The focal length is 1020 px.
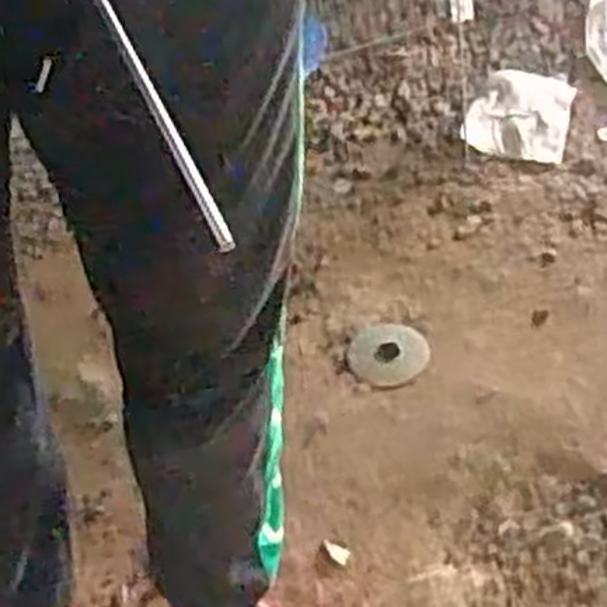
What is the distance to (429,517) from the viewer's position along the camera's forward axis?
1.097m

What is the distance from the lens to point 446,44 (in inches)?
64.50

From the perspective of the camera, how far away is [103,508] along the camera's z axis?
1.165 metres

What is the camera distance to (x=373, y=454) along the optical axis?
1147 millimetres

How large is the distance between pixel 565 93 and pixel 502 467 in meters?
0.656

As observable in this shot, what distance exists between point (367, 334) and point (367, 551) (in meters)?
0.290

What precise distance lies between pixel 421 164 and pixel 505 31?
13.68 inches

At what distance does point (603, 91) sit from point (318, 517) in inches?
31.65

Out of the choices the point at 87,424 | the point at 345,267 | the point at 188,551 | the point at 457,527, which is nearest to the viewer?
the point at 188,551

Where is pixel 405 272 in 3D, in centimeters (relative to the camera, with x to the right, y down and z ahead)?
(13.4, -4.1, 133.8)

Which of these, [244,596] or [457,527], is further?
[457,527]

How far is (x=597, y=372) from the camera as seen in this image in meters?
1.188

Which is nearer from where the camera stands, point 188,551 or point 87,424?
point 188,551

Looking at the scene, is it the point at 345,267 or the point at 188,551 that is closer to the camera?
the point at 188,551

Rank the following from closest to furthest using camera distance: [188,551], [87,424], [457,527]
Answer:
[188,551], [457,527], [87,424]

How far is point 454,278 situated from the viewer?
1314 mm

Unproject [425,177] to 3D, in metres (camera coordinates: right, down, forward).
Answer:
(0.175, -0.181, 1.450)

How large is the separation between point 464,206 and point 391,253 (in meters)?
0.128

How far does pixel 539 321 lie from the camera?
1.242 m

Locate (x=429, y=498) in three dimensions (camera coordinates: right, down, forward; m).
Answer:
(0.135, 0.207, 1.108)

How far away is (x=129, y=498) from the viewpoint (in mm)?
1200

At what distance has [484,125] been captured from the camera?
1.497 metres

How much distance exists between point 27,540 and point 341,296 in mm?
565
